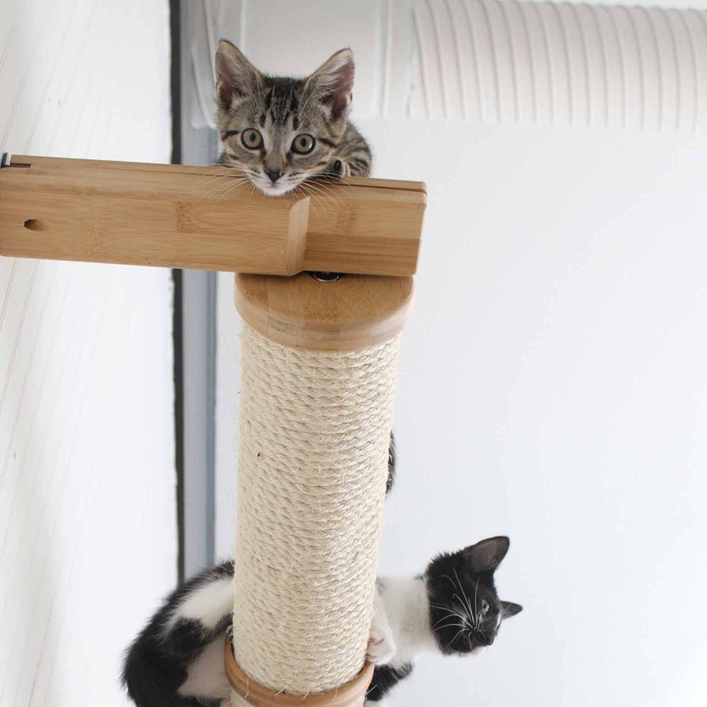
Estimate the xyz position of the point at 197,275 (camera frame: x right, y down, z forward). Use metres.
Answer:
(-0.29, -0.15, 1.60)

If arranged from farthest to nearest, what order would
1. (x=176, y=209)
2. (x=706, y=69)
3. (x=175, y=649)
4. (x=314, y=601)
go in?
(x=706, y=69) → (x=175, y=649) → (x=314, y=601) → (x=176, y=209)

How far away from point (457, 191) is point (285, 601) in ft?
3.82

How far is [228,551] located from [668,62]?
65.6 inches

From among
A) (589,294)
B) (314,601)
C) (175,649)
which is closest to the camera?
(314,601)

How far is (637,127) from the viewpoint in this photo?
1285 mm

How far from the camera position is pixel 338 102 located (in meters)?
0.79

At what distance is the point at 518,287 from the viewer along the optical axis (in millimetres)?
1879

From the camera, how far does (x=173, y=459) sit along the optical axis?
5.53 ft

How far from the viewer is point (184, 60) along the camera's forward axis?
1.29m

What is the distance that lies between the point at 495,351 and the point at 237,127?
1.27 m

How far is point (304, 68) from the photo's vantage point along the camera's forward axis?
4.10ft

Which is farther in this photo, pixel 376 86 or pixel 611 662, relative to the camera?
pixel 611 662

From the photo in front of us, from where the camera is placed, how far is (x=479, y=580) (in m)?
1.17

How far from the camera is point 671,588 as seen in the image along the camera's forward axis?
2433 millimetres

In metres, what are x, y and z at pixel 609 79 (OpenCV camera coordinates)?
(0.36, -0.39, 1.24)

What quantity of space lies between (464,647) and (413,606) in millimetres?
89

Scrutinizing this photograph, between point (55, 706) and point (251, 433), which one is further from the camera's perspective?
point (55, 706)

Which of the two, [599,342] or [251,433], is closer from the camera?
[251,433]

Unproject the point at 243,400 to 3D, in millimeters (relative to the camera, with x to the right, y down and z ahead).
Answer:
(-91, 40, 712)

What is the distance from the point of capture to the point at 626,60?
123 centimetres

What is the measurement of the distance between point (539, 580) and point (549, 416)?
1.92 feet

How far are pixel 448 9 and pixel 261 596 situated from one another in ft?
2.90
